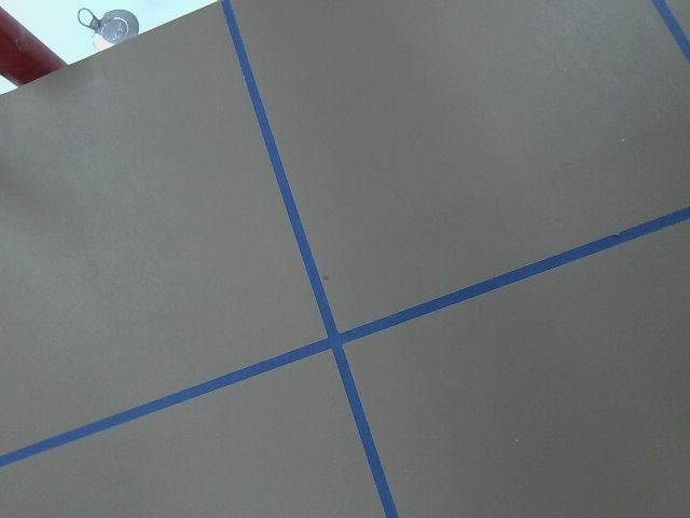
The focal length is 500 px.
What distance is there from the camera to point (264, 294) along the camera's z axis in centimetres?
48.7

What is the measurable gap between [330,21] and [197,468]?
472 mm

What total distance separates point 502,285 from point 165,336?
32.7cm

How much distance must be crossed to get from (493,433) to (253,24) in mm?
484

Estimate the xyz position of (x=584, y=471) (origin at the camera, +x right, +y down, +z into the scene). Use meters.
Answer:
(0.198, 0.173, 0.412)

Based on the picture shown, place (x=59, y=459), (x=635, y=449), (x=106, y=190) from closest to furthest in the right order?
(x=635, y=449)
(x=59, y=459)
(x=106, y=190)

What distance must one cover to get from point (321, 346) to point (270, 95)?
0.270 metres

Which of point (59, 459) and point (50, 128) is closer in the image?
point (59, 459)

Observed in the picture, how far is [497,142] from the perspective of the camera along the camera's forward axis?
1.576ft

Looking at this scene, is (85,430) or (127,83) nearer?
(85,430)

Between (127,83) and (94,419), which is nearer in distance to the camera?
(94,419)

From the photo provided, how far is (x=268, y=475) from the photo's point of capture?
452mm

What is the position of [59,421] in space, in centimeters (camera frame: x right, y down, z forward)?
(-28.2, 15.9, 49.4)

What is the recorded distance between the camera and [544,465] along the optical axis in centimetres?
41.8

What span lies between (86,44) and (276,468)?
637 mm

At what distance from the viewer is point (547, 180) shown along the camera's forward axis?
46.6 cm

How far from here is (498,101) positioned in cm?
48.8

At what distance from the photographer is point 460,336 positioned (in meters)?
0.450

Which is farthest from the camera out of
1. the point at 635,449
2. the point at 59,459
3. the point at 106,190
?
the point at 106,190

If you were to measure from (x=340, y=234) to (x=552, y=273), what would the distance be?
0.198 m

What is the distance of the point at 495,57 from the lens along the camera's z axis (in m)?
0.498

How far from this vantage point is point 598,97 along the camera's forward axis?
1.554 feet

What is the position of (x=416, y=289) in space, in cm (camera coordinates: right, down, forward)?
(6.6, 2.6, 46.4)
